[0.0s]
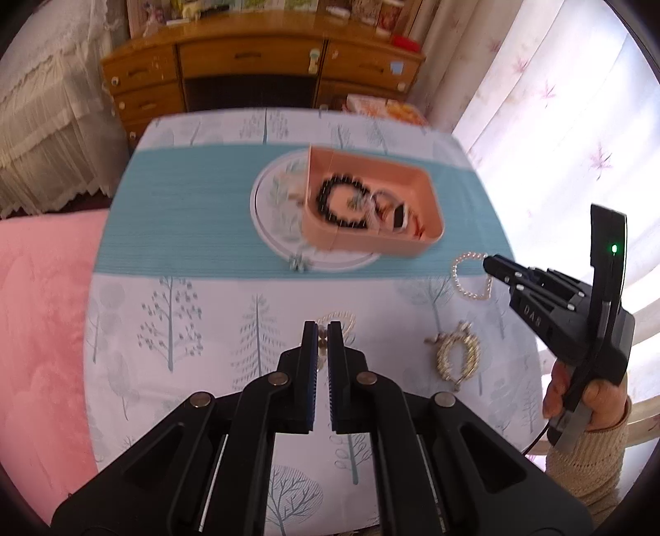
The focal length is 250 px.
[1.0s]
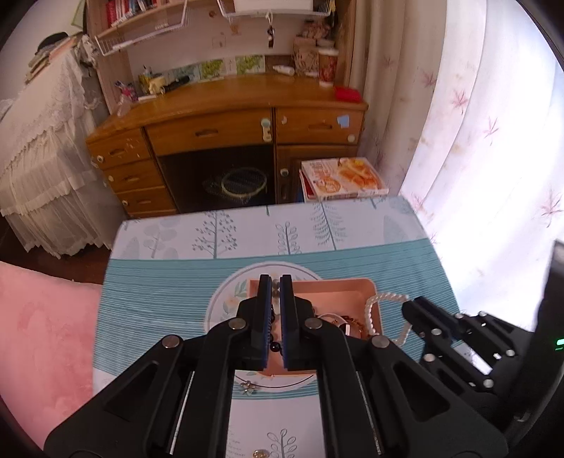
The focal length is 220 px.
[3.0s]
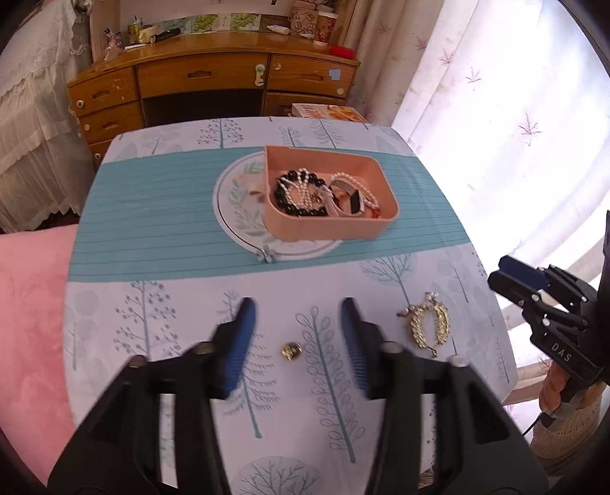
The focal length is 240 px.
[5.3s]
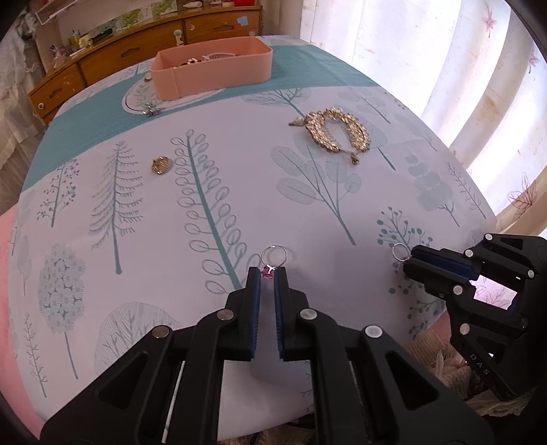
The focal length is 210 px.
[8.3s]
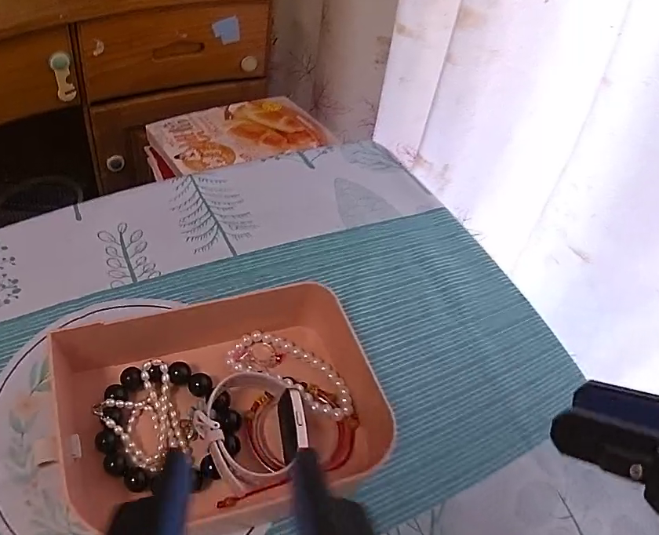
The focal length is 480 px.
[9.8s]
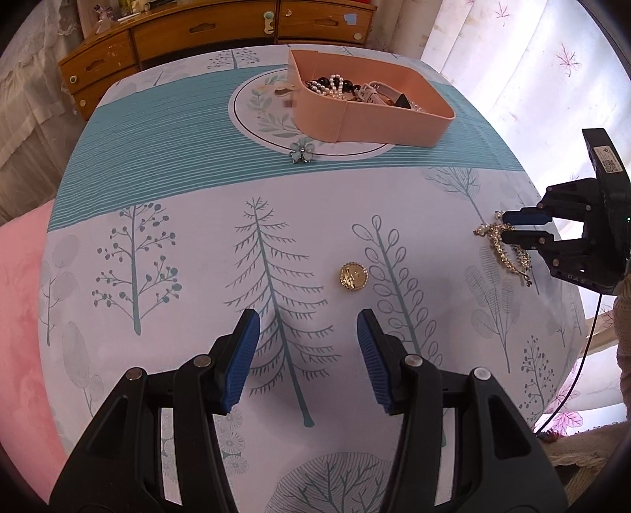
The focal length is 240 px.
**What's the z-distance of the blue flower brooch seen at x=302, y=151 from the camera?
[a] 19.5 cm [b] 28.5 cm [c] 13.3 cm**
a

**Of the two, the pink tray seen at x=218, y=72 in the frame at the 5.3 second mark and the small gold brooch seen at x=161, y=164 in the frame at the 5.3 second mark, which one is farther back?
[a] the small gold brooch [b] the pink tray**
b

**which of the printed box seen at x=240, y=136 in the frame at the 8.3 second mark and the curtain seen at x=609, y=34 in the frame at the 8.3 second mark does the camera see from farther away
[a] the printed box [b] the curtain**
a

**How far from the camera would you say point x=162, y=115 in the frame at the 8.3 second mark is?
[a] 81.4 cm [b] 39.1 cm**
a

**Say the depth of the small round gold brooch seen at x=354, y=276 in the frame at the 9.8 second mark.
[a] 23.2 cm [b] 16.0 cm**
b

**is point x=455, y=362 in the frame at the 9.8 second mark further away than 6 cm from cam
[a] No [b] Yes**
b

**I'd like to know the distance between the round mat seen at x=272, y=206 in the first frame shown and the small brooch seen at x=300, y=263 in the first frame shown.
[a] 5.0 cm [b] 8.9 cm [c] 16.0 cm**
b

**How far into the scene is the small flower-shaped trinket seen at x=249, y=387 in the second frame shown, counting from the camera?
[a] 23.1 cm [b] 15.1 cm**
a

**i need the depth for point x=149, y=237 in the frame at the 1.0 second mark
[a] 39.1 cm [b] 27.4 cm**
a

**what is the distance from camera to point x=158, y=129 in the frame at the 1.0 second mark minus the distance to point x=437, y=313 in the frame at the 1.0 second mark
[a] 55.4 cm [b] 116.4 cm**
a

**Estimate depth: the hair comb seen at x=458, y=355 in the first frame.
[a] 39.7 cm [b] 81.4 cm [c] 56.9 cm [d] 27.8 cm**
d

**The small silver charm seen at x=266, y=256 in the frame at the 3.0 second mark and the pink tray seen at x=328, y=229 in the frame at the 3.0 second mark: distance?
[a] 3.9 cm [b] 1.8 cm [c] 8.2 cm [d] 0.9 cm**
c

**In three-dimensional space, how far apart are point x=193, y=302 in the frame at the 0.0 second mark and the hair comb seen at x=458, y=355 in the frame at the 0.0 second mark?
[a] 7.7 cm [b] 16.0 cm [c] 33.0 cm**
c

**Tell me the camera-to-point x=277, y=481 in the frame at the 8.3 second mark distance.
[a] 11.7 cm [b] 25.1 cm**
b

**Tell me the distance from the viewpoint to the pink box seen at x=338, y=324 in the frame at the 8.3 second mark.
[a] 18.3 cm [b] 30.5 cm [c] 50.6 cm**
b

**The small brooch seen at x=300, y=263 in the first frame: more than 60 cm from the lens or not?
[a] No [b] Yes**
a

